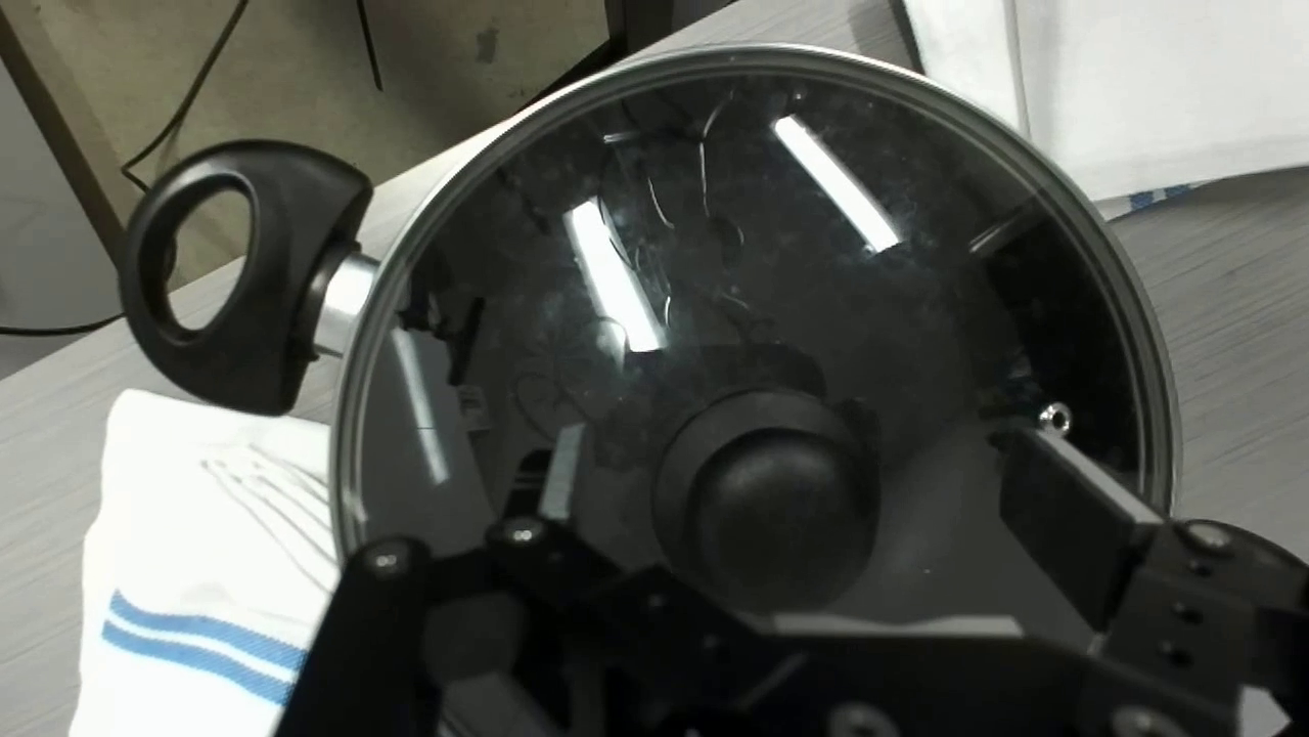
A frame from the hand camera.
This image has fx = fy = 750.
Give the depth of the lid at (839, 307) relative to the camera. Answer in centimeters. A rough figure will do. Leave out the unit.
21
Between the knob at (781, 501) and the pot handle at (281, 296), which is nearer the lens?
knob
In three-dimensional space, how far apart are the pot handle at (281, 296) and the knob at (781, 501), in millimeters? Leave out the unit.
157
